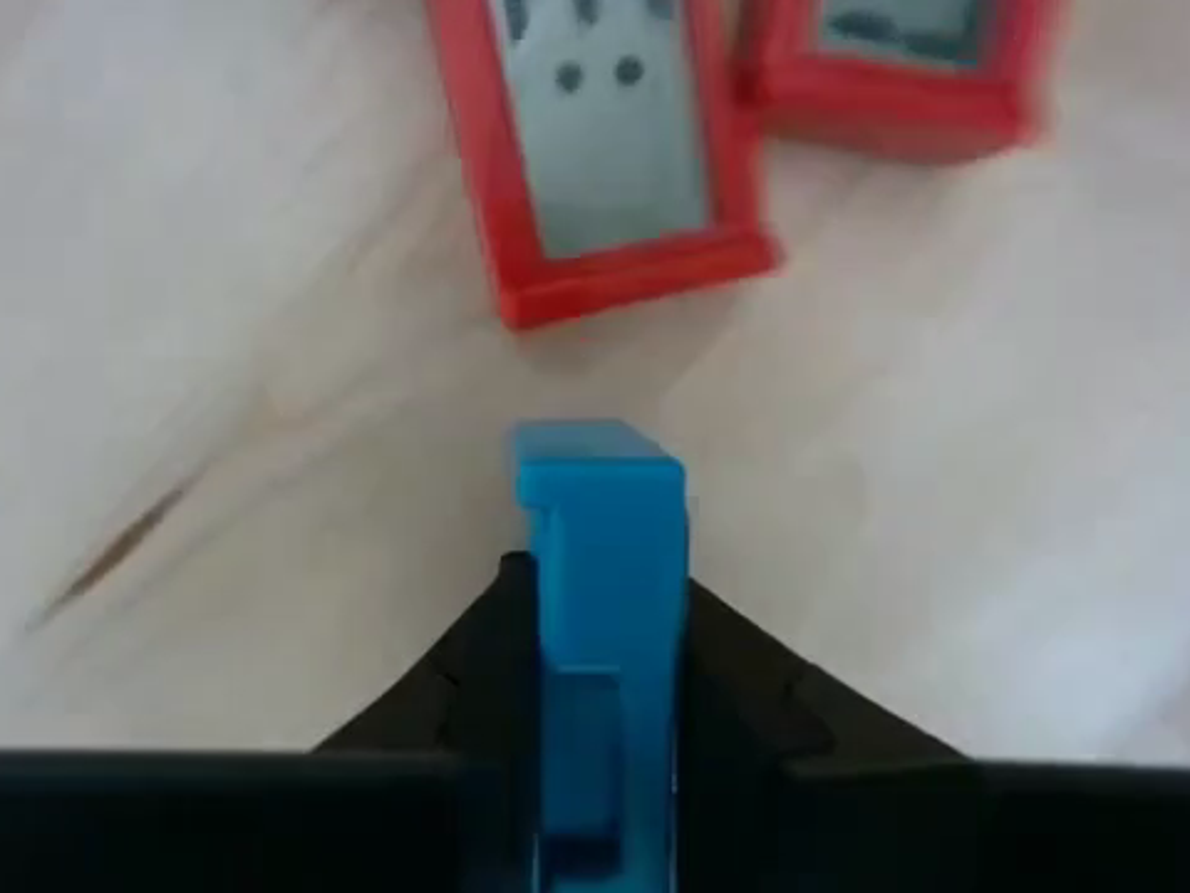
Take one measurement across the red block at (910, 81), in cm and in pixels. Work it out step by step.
Real span ~ 3.7 cm
Endpoints: (742, 81), (1040, 81)
Span in the image = 1040 - 742 = 298 px
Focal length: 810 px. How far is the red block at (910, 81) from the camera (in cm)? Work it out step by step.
Distance = focal length * real span / span in the image = 810 * 3.7 / 298 = 10.1 cm
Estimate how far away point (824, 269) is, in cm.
11.4
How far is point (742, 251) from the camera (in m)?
0.098
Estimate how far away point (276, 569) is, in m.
0.116
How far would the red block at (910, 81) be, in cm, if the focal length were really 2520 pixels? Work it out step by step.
Distance = focal length * real span / span in the image = 2520 * 3.7 / 298 = 31.3 cm
